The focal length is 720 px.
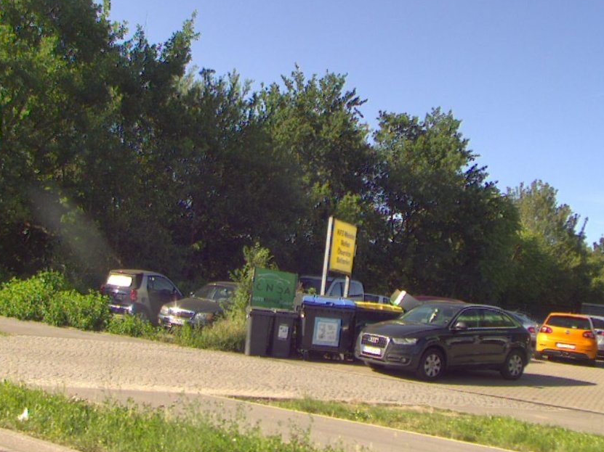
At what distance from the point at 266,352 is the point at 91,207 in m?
9.29

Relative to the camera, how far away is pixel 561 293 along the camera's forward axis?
185 feet

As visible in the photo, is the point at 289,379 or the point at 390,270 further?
the point at 390,270

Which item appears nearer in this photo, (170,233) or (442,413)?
(442,413)

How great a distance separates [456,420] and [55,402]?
5.60m

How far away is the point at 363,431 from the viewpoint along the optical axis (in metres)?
8.75

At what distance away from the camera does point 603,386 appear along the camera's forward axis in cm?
1686

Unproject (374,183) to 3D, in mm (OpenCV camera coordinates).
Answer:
(3868, -2177, 40478)

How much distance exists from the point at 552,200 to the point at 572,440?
53462 mm

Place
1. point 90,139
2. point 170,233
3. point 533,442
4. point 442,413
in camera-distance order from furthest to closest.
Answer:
point 170,233 > point 90,139 > point 442,413 > point 533,442

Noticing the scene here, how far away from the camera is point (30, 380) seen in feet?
30.3

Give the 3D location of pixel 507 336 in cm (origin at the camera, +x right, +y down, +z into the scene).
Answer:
(446, 235, 1601)

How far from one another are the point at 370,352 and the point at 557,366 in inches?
355

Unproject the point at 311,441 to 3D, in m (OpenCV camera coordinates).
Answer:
(0.10, 2.19, 7.42)

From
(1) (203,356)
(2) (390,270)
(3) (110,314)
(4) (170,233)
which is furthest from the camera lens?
(2) (390,270)

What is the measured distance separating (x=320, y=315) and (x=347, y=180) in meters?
22.1

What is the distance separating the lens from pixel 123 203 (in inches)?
898

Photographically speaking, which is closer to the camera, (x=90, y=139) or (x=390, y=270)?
(x=90, y=139)

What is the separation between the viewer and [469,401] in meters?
12.4

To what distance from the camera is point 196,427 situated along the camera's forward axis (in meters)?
6.99

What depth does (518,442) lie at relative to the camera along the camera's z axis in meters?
8.94

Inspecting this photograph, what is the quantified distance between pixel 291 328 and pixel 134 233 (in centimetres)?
864

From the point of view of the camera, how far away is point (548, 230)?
56270 mm
